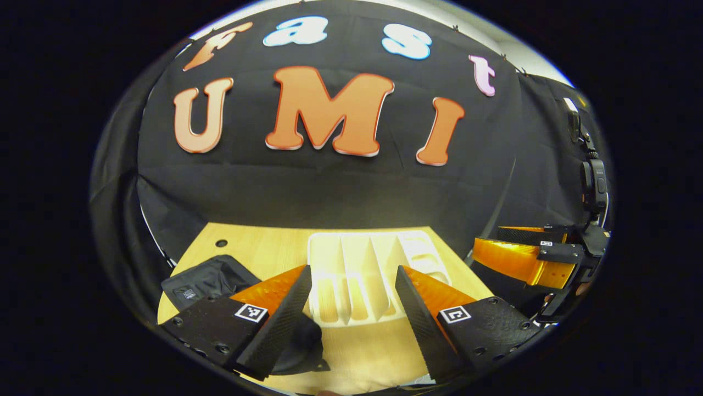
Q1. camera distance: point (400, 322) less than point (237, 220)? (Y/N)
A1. Y

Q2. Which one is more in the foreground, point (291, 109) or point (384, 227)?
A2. point (291, 109)

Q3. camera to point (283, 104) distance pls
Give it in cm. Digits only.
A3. 43.4

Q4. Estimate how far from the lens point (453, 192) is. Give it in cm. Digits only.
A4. 72.2

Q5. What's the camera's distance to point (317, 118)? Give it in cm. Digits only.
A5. 48.1

